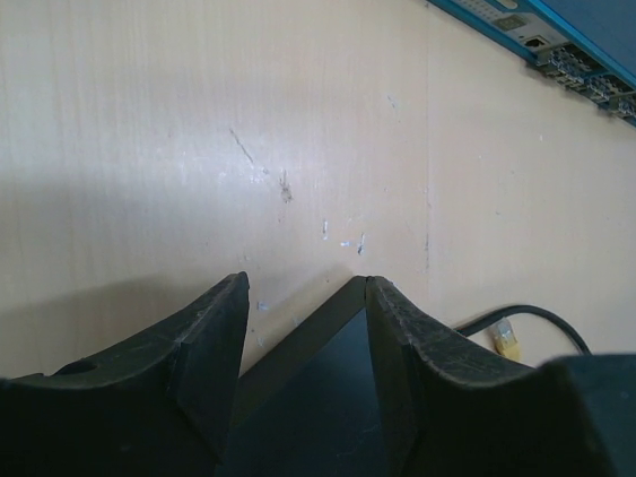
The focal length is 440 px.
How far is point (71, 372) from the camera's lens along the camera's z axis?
0.235 feet

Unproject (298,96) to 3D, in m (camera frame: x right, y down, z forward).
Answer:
(-0.009, -0.064, 0.200)

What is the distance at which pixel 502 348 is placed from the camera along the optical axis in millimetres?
314

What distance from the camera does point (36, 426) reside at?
0.156 feet

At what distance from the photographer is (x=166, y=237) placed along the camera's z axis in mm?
167

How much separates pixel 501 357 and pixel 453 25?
246 millimetres

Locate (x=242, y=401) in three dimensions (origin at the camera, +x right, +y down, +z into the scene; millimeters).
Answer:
(-28, 60, 164)

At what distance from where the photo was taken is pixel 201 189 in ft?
0.571

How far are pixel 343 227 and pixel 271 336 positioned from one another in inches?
2.50

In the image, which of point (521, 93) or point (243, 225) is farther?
point (521, 93)

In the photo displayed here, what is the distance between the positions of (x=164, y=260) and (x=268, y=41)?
0.102m

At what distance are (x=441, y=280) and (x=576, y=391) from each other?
244 millimetres

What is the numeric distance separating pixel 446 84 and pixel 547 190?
0.475 ft

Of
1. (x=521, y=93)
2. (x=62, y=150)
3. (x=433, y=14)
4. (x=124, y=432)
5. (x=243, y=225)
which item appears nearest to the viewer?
(x=124, y=432)

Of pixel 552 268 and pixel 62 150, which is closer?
pixel 62 150

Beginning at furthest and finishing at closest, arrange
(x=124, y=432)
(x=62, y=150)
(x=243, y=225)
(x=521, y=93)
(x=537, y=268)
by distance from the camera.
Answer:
(x=537, y=268)
(x=521, y=93)
(x=243, y=225)
(x=62, y=150)
(x=124, y=432)

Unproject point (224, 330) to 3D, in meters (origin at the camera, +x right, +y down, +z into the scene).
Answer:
(-0.024, 0.024, 0.116)

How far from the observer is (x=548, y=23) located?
0.261 meters

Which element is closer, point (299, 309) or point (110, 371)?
point (110, 371)

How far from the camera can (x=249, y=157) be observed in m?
0.186

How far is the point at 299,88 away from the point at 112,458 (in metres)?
0.171

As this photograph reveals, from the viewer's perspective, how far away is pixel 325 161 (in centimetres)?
21.1

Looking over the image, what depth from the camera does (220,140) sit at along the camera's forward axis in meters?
0.178
